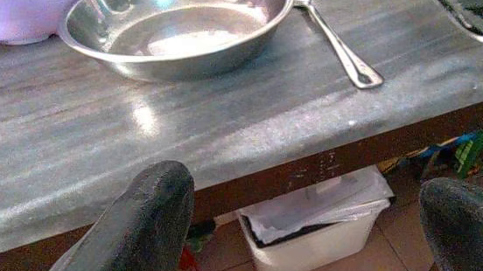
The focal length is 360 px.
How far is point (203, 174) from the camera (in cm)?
17.4
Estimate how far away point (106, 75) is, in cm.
22.9
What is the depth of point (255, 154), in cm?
18.1
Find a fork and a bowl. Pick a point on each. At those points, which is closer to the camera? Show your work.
Fork: at (364, 77), depth: about 21.4 cm
Bowl: at (178, 22), depth: about 26.8 cm
Compare the depths: 21.4 < 26.8
Answer: fork
